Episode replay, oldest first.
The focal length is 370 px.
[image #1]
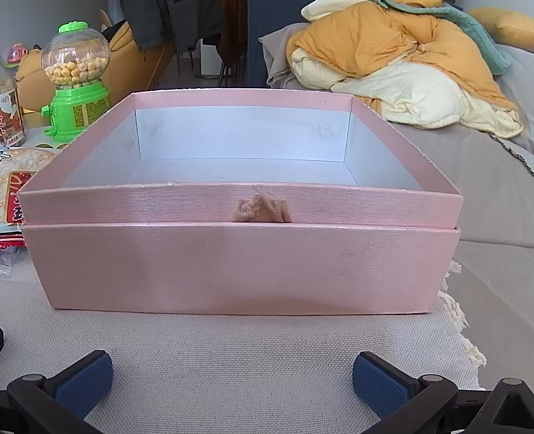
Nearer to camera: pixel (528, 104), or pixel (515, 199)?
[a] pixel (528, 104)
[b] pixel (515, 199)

b

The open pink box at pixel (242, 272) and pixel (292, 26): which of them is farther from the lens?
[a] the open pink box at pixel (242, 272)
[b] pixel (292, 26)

b

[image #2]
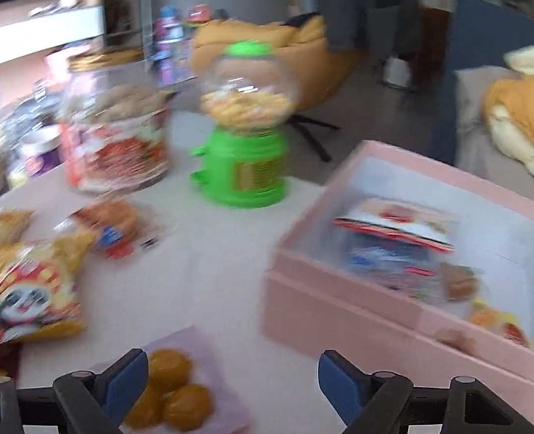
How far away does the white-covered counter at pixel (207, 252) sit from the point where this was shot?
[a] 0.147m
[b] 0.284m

b

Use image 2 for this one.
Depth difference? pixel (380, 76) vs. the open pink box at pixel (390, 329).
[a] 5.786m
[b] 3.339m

b

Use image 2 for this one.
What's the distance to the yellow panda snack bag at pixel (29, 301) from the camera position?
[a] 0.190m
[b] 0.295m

a

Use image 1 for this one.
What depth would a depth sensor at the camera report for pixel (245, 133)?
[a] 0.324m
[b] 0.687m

a

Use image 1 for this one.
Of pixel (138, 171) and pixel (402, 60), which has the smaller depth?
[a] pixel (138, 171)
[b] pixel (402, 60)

a

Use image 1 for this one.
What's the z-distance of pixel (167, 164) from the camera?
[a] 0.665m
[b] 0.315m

b

